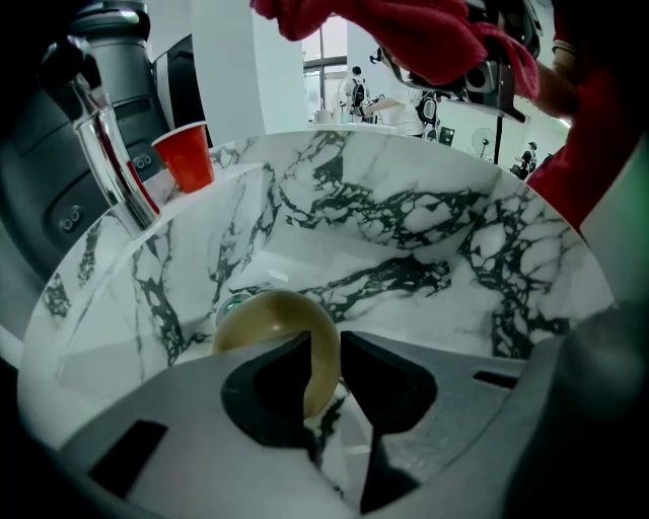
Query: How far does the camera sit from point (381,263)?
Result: Maybe 23.1 cm.
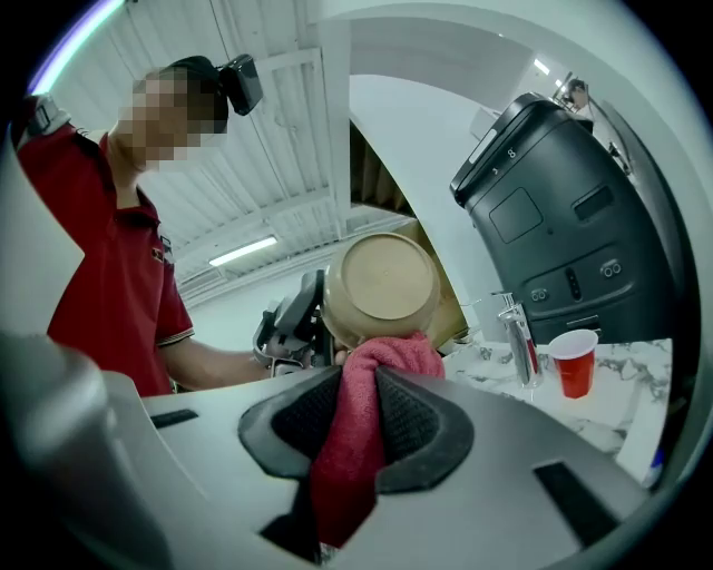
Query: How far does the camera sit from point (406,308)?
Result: Maybe 10.8 cm.
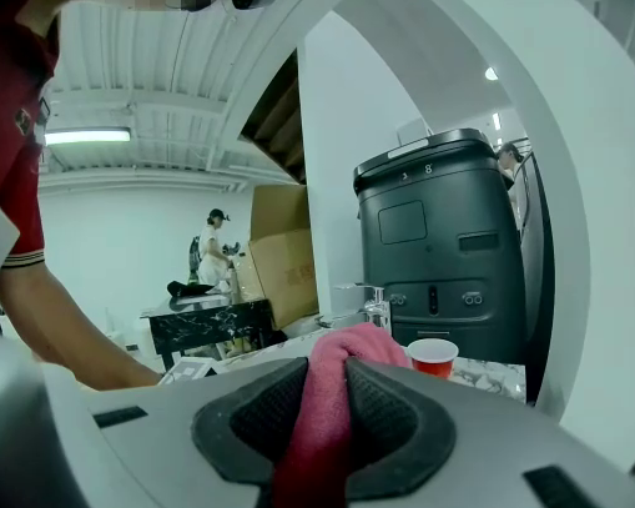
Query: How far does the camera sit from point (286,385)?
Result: Maybe 7.9 cm.
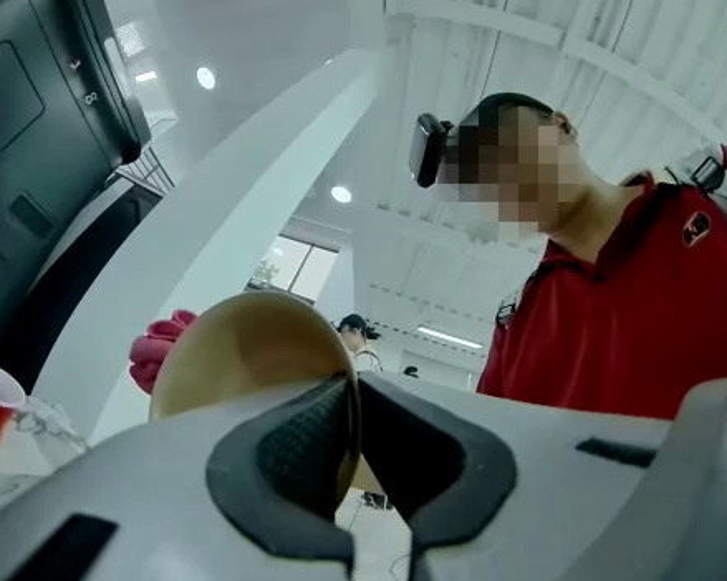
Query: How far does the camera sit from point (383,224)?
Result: Maybe 277.1 cm.
